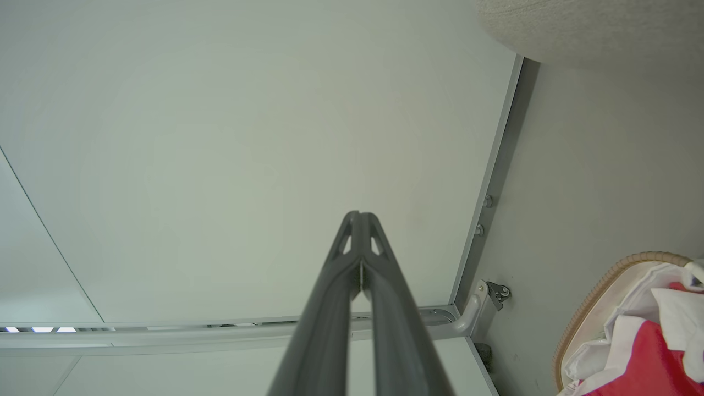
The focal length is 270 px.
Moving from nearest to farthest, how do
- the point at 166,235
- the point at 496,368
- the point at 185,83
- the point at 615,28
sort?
the point at 615,28, the point at 185,83, the point at 166,235, the point at 496,368

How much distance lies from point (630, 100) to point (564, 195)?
205 millimetres

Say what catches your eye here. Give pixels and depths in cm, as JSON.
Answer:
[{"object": "basket", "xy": [590, 300], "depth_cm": 34.5}]

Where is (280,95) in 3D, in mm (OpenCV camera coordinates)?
(-151, -214, 570)

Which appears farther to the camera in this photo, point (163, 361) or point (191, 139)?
point (163, 361)

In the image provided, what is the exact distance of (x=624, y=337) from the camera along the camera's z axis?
0.332 metres

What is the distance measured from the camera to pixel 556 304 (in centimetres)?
56.9

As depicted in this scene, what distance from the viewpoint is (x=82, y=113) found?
0.529 m

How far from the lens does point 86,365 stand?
691mm

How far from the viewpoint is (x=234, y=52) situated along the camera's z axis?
1.718 ft

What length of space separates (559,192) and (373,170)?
402 mm

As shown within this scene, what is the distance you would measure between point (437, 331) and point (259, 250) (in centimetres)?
56.8

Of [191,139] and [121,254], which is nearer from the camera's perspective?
[191,139]

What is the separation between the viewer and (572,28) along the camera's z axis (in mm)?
197

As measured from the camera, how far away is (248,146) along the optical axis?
0.609 metres

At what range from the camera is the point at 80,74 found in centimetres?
49.8

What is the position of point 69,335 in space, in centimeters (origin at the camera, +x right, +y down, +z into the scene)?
(-83.0, 40.5, 74.0)

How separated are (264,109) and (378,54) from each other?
26.5 cm
